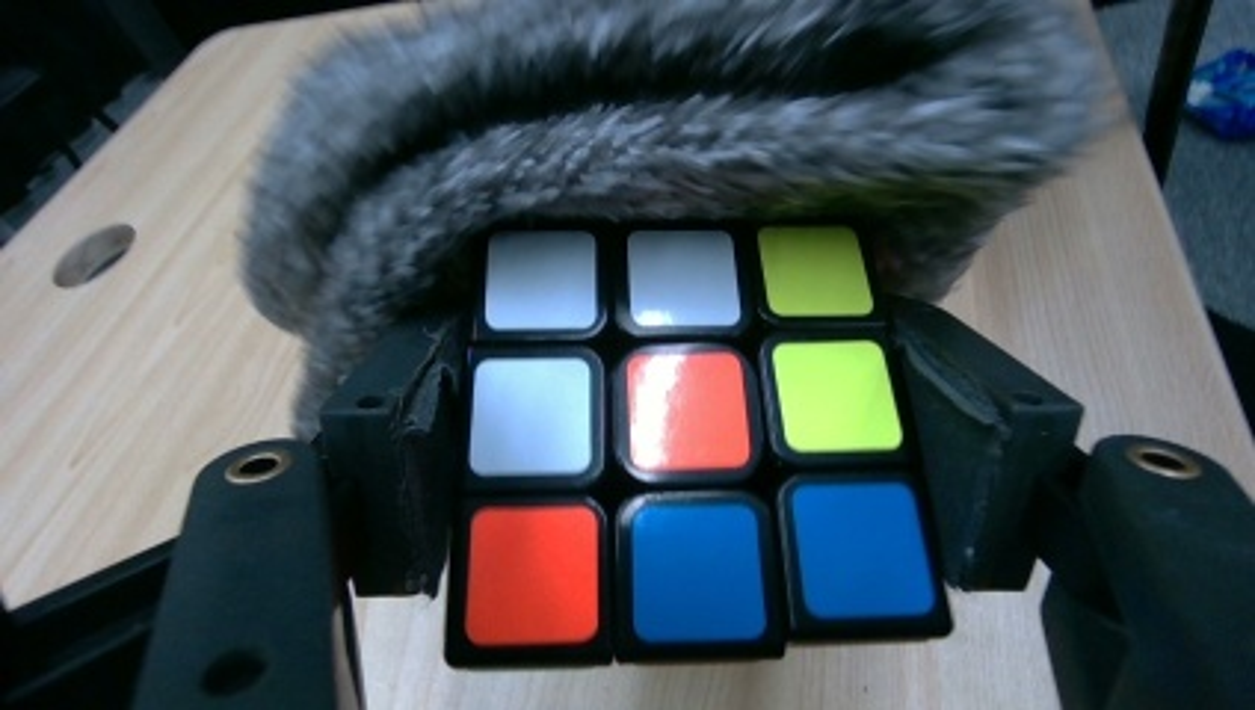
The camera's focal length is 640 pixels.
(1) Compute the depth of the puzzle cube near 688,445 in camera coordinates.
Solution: 83 mm
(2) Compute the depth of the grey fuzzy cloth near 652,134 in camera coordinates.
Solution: 97 mm
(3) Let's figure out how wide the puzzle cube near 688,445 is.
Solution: 57 mm
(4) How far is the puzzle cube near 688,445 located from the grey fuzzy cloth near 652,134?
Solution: 47 mm
